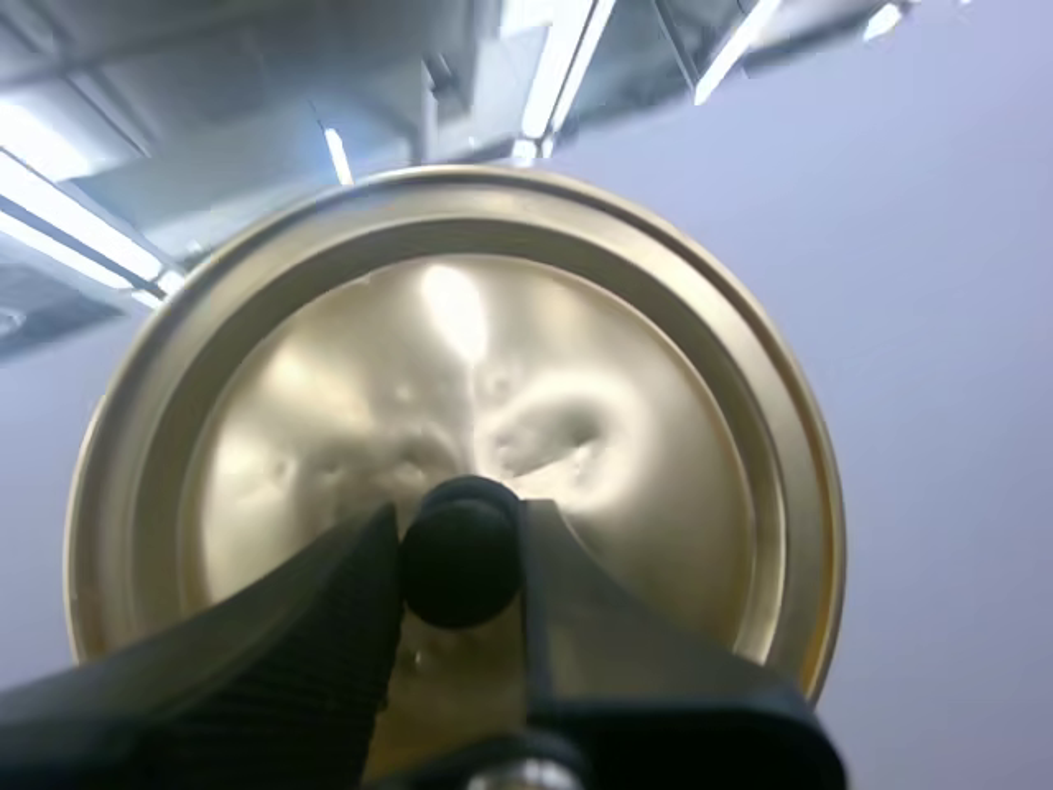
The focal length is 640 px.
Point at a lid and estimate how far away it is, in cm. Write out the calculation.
Position in the image: (433, 325)
Endpoints: (104, 403), (826, 442)
Apparent size = √((826 − 104)² + (442 − 403)²) = 723 px
True size ≈ 16.0 cm
Distance from the camera = focal length × true size ÷ apparent size = 640 × 16.0 ÷ 723 = 14.2 cm
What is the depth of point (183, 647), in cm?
6.9
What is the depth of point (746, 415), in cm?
14.5
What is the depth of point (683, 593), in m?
0.148
